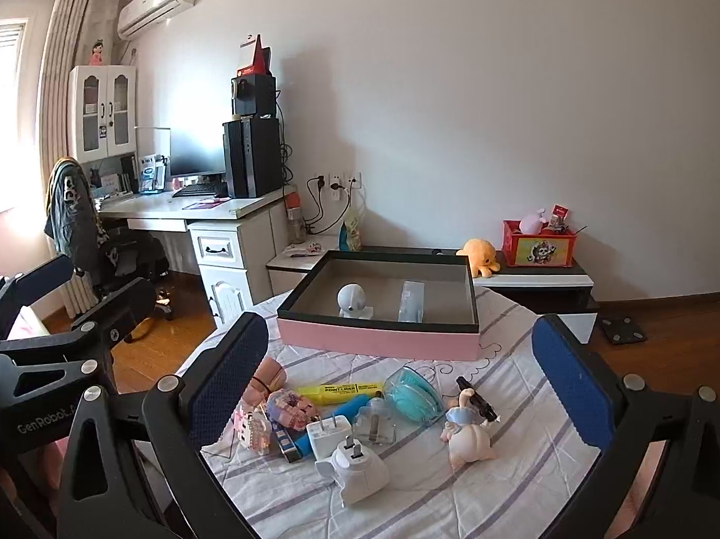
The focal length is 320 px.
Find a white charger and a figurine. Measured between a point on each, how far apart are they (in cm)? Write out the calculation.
White charger: at (330, 432), depth ~ 23.6 cm
Figurine: at (479, 251), depth ~ 130.4 cm
Difference across the image ~ 41.1 cm
Depth difference = 130.4 - 23.6 = 106.8 cm
Total distance = sqrt(difference across the image**2 + depth difference**2) = sqrt(41.1**2 + 106.8**2) = 114.4 cm
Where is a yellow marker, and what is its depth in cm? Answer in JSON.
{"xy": [327, 395], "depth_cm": 31.8}
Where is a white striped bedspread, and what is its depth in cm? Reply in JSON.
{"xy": [519, 482], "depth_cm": 20.3}
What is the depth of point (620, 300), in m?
1.559
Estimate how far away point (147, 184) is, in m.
1.736
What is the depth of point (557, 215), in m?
1.440
